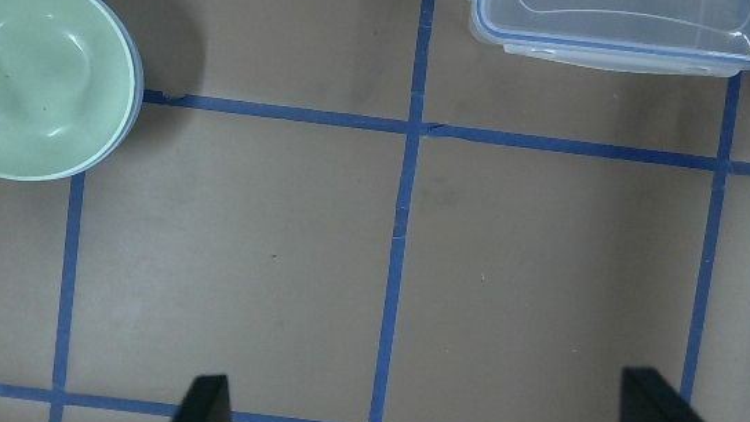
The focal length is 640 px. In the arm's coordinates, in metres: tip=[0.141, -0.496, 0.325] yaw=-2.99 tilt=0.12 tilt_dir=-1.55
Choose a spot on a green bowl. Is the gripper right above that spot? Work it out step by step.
Green bowl: pixel (37, 79)
Spot straight below the gripper: (385, 234)
Error right in the picture ≈ -0.251 m
Error up in the picture ≈ 0.122 m
Picture right, in the arm's axes = (cos(yaw), sin(yaw)) = (cos(-2.99), sin(-2.99)) = (-0.989, -0.151)
Picture up, in the arm's axes = (-sin(yaw), cos(yaw)) = (0.151, -0.989)
Move = error right · picture right + error up · picture up = -0.251 · (-0.989, -0.151) + 0.122 · (0.151, -0.989) = (0.267, -0.083) m
New position = tip + move = (0.141, -0.496) + (0.267, -0.083) = (0.408, -0.579) m
Distance to move = √(0.267² + (-0.083)²) = 0.280 m
Lined up (within 0.02 m)? 0.280 ≥ 0.02, so no
